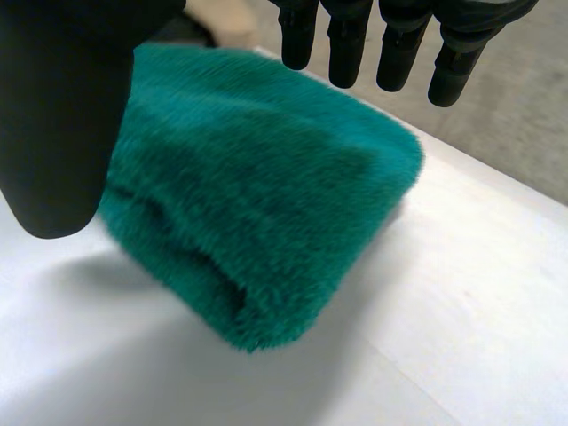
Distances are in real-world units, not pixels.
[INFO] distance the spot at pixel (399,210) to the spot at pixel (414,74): 0.302 m
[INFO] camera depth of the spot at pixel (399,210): 0.449 m
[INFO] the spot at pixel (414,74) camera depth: 0.614 m
